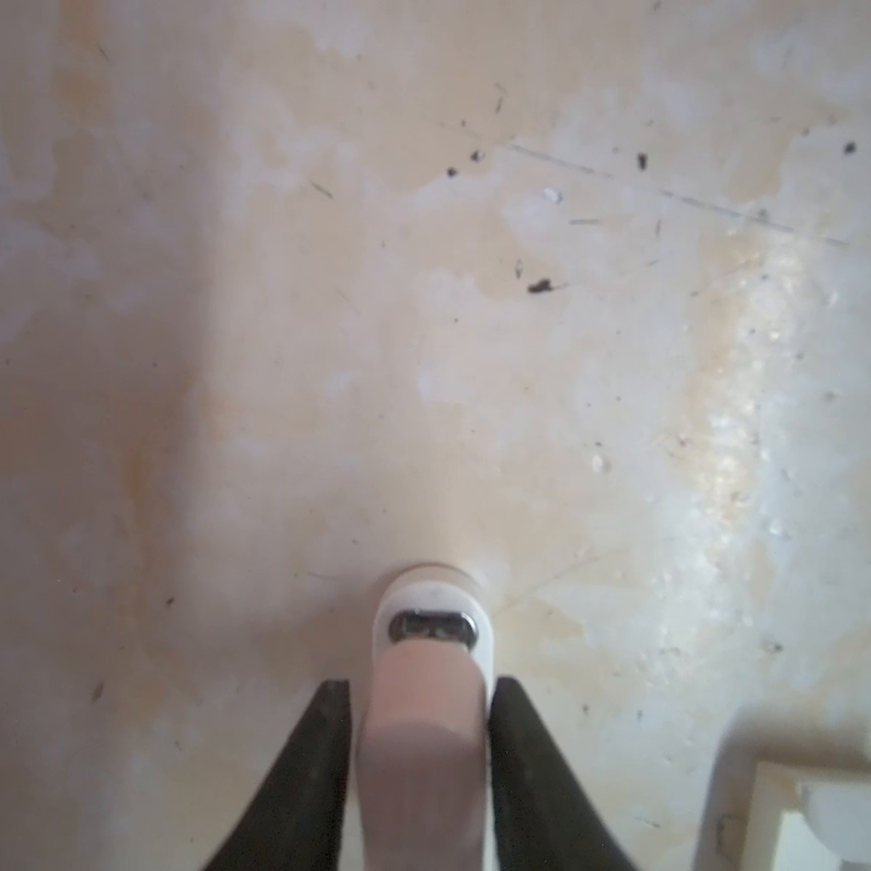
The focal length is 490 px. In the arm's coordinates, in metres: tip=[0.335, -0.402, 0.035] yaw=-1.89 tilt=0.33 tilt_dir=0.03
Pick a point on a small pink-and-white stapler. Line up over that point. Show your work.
Small pink-and-white stapler: pixel (426, 753)
Spot straight below the gripper: (414, 714)
Gap right in the picture ≈ 0.004 m
Gap up in the picture ≈ 0.004 m
Picture right, in the arm's axes = (cos(yaw), sin(yaw)) = (cos(-1.89), sin(-1.89)) = (-0.314, -0.949)
Picture up, in the arm's axes = (-sin(yaw), cos(yaw)) = (0.949, -0.314)
Move = gap right × picture right + gap up × picture up = 0.004 × (-0.314, -0.949) + 0.004 × (0.949, -0.314) = (0.003, -0.005) m
New position = tip + move = (0.335, -0.402) + (0.003, -0.005) = (0.338, -0.407) m
Distance to move = √(0.003² + (-0.005)²) = 0.006 m
Already lined up (within 0.02 m)? 0.006 < 0.02, so yes
